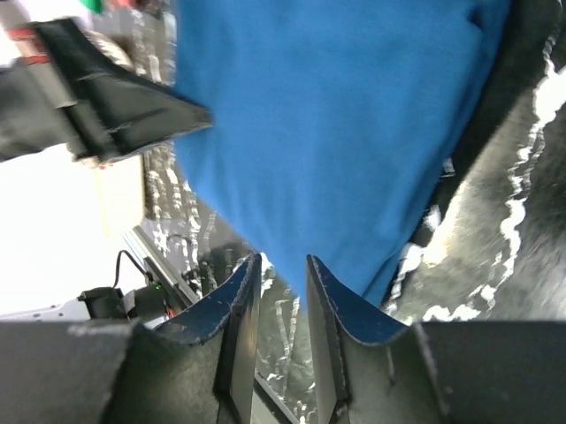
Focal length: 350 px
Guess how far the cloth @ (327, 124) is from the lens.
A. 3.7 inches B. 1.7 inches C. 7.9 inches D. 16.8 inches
C. 7.9 inches
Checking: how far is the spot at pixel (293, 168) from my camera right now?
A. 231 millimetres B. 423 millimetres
A. 231 millimetres
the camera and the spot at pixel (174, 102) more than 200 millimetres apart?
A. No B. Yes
B. Yes
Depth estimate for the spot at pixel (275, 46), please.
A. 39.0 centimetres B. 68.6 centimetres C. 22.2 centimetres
C. 22.2 centimetres
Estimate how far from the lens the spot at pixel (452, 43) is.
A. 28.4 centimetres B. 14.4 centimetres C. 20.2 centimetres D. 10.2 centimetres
B. 14.4 centimetres
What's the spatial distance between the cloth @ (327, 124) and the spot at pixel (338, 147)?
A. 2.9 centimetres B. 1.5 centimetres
B. 1.5 centimetres
